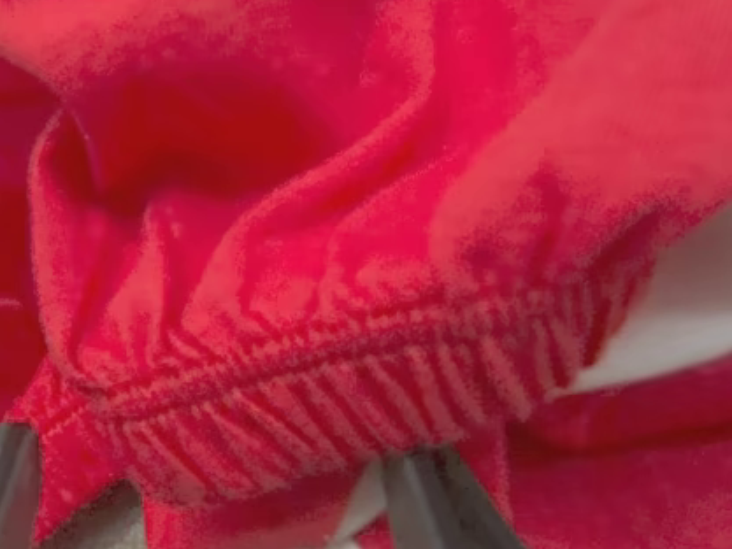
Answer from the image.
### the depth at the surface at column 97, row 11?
9.3 centimetres

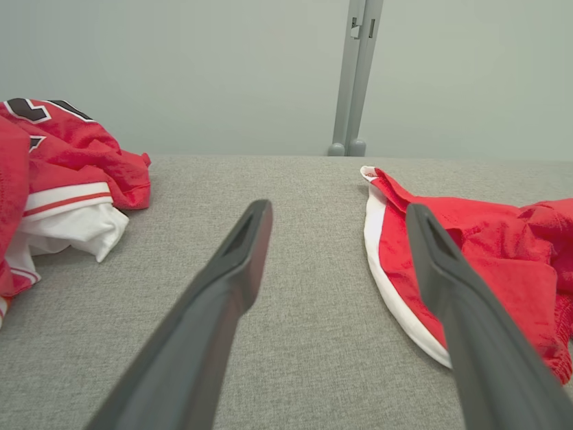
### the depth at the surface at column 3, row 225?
19.9 centimetres

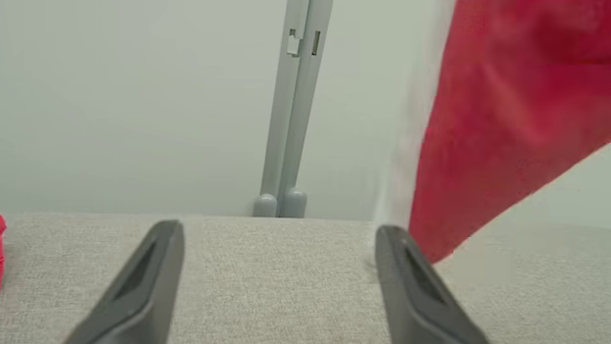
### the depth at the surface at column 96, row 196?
68.0 centimetres

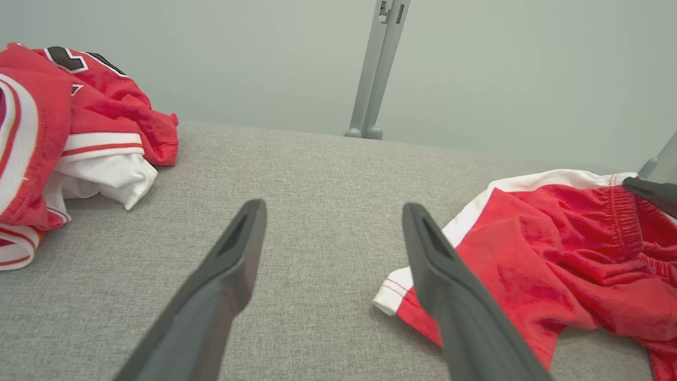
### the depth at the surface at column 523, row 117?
84.3 centimetres

